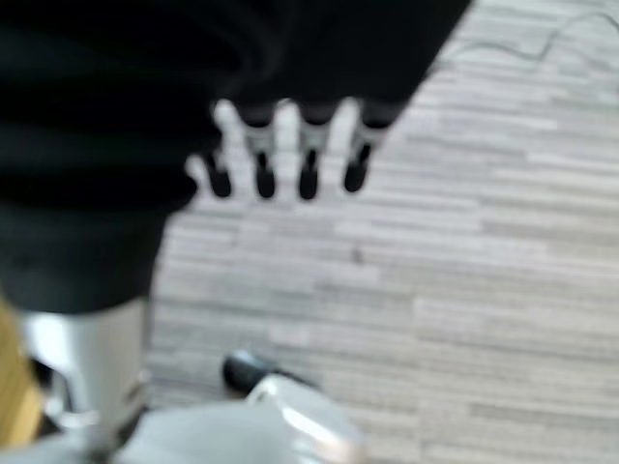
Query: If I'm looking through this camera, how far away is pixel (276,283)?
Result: 674 millimeters
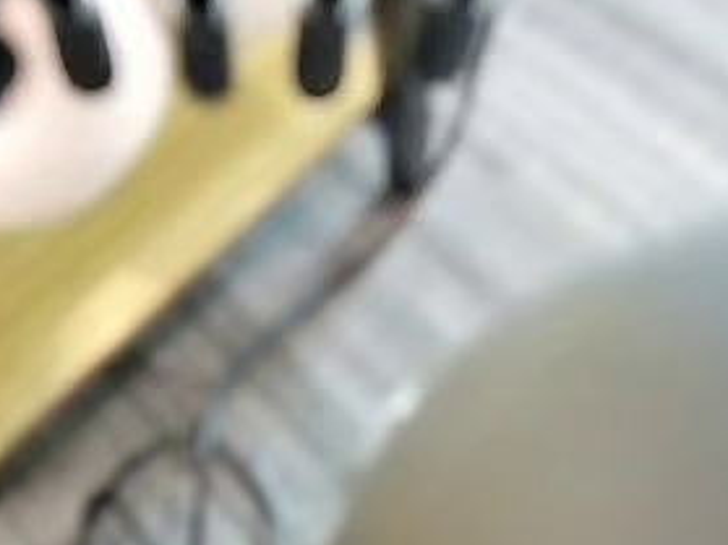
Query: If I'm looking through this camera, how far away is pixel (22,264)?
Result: 481 millimeters
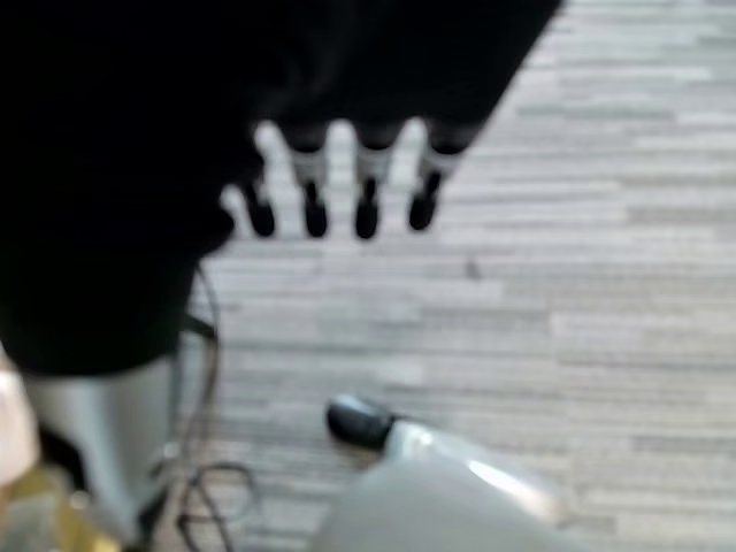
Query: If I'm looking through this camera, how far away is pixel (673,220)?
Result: 659 millimeters
